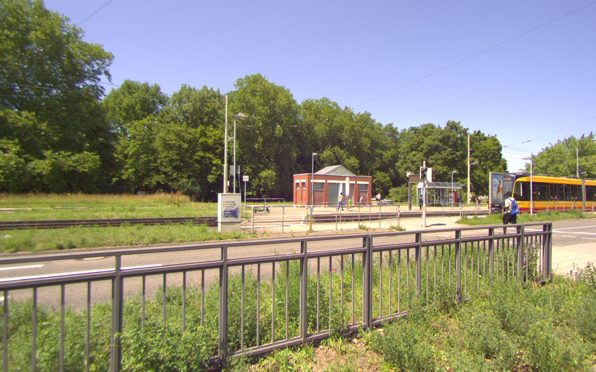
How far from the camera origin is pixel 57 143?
38.9 metres

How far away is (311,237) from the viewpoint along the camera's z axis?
1181 cm

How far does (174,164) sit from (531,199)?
4591cm

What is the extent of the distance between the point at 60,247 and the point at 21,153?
33524 mm

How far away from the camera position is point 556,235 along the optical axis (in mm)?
12207

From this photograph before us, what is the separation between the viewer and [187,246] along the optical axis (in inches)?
381

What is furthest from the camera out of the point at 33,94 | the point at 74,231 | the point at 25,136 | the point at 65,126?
the point at 65,126

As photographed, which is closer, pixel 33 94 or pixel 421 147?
pixel 33 94

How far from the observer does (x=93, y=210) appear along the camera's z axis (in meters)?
18.2

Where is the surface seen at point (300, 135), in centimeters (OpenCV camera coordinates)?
(49, -1022, 6866)

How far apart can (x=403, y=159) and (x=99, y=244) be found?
5926cm

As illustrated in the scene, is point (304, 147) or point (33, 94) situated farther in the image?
point (304, 147)

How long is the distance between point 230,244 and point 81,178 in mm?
37631

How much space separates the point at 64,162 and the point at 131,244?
33.5 metres

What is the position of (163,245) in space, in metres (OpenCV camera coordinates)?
(-4.03, 1.73, 9.75)

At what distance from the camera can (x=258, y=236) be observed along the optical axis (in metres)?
11.3

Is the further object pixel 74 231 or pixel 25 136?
pixel 25 136

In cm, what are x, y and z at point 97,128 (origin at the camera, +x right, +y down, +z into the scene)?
(-2688, -733, 4380)

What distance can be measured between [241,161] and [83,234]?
148 feet

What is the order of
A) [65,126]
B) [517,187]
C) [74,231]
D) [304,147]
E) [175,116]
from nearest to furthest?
[74,231] → [517,187] → [65,126] → [175,116] → [304,147]

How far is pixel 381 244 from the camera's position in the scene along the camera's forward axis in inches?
397

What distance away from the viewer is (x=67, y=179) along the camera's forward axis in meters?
36.8

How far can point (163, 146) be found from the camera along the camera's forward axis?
4911 centimetres
